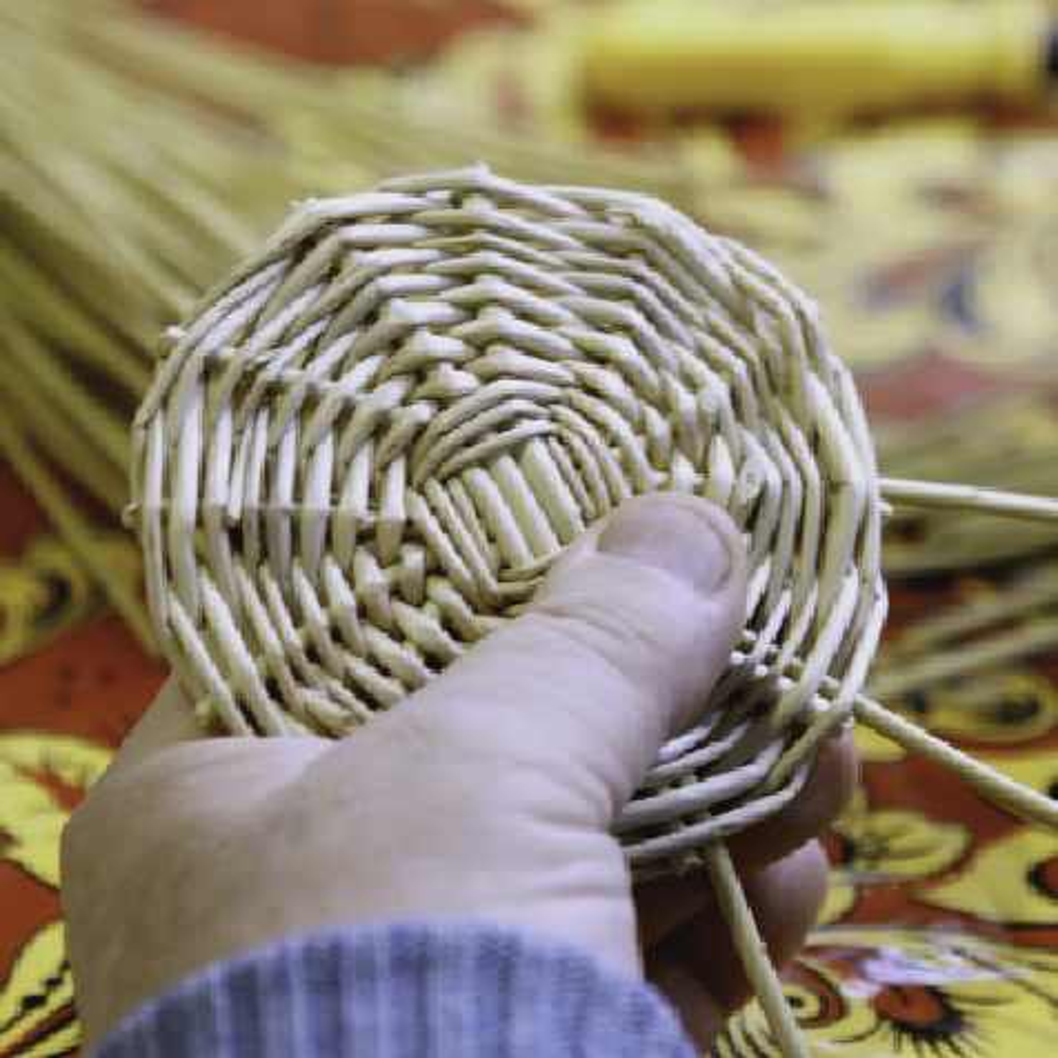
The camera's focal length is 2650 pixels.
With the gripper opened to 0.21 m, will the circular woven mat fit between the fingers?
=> yes
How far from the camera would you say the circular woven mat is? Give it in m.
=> 0.394 m
